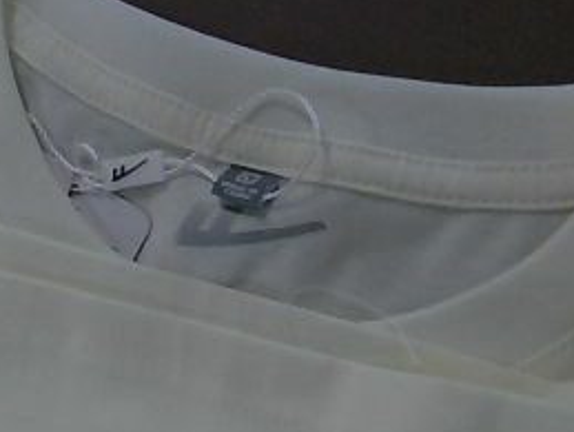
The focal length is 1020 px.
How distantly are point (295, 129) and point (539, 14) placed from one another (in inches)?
2.43

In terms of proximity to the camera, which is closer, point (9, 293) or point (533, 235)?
point (533, 235)

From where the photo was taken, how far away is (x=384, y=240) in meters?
0.254

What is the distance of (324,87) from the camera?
25.8 centimetres

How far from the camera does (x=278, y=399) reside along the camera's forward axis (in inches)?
9.89

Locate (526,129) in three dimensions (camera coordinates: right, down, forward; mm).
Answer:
(55, -19, 247)

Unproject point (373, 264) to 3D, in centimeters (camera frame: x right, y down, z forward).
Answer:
(2.1, 1.2, 25.4)

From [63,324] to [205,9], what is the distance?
0.294 feet

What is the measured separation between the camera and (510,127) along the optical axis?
24.8 centimetres

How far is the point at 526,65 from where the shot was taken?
250 millimetres

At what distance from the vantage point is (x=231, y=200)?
0.261 metres

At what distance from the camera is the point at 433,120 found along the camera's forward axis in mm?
252

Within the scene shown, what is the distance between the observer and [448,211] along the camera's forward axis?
25.0 centimetres

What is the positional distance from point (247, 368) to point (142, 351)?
0.093 feet

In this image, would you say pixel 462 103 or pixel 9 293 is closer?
pixel 462 103

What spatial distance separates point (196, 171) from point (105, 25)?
1.86 inches

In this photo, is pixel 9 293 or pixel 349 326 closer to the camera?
pixel 349 326

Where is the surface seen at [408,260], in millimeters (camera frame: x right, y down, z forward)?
(29, 11, 253)

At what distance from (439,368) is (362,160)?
0.054 meters

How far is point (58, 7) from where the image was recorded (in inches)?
10.97
